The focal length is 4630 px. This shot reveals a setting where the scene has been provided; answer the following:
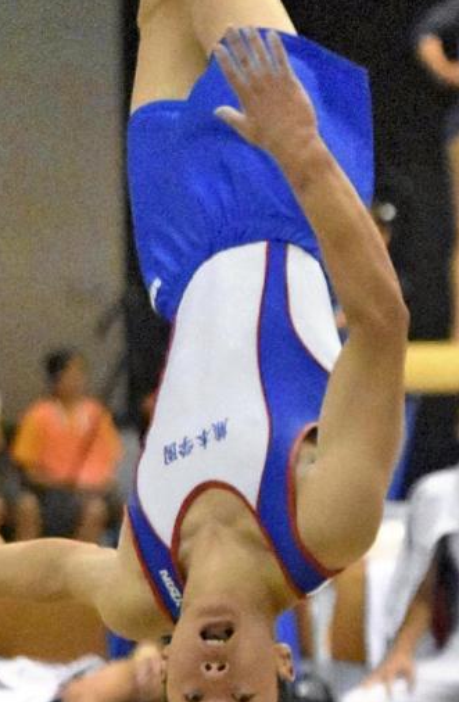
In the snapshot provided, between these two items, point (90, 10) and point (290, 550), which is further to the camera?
point (90, 10)

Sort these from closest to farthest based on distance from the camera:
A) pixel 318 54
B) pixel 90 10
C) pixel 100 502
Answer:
pixel 318 54, pixel 100 502, pixel 90 10

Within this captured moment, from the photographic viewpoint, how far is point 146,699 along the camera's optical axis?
1150cm

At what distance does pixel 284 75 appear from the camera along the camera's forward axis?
6197 millimetres

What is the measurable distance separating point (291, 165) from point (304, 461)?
3.47 ft

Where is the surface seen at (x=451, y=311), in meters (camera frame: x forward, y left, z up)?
(23.61, -1.13, 0.20)

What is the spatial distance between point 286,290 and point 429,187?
16.3 meters

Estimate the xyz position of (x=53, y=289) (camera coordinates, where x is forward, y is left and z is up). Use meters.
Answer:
(23.78, 0.90, 0.32)

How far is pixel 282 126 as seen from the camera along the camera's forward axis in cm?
619

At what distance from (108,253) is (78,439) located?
6.56 m

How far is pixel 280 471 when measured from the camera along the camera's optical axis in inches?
278

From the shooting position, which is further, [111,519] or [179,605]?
[111,519]

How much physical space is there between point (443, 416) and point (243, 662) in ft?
48.0

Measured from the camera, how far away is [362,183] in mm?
8010

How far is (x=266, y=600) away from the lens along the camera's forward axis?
22.9 ft

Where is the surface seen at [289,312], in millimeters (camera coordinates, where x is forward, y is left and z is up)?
(7609, -98, 63)

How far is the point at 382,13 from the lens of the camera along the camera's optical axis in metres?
23.4

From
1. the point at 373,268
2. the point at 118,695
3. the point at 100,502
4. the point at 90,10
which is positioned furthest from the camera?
the point at 90,10

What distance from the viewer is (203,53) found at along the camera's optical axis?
8462 mm

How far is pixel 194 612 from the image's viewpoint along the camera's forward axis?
6856mm

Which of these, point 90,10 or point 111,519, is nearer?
point 111,519

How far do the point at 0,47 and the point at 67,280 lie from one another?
1.26 meters

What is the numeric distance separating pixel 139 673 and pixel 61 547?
3.83 m
